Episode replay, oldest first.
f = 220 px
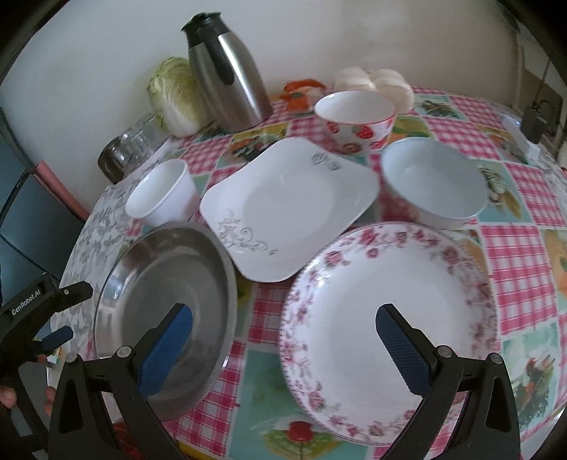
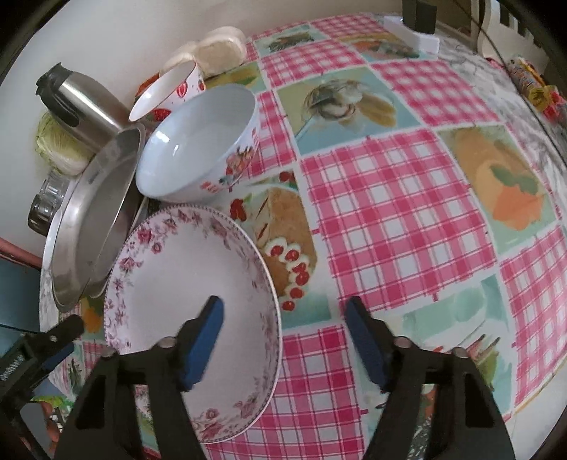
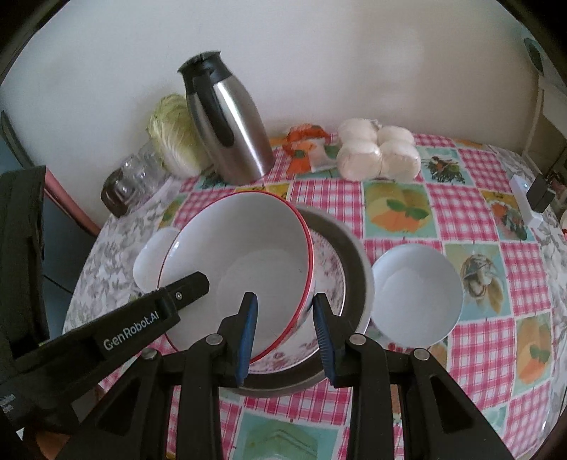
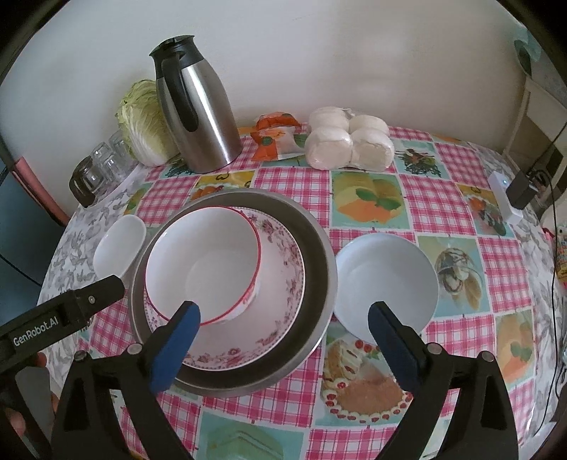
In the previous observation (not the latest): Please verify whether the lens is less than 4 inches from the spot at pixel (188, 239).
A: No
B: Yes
A
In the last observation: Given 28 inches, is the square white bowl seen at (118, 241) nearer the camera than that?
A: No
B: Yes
B
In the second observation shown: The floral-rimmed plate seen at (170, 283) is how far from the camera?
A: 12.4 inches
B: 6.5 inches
B
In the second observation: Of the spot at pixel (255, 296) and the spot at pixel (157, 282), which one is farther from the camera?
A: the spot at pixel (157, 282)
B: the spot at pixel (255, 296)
A
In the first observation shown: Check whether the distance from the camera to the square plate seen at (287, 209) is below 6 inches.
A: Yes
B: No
B
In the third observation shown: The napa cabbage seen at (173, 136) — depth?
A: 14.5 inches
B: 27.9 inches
A
